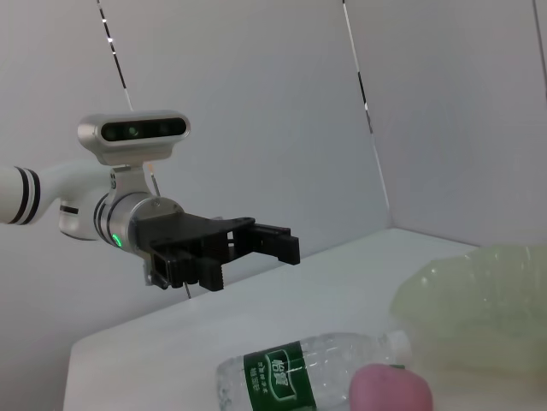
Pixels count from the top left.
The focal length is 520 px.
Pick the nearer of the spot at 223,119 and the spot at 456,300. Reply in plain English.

In the comparison between the spot at 223,119 and the spot at 456,300, the closer to the camera is the spot at 456,300.

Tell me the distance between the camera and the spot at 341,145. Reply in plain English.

The distance from the camera to the spot at 341,145 is 0.941 m.

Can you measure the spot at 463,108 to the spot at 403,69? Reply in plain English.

The straight-line distance between the spot at 463,108 and the spot at 403,69 is 0.138 m.

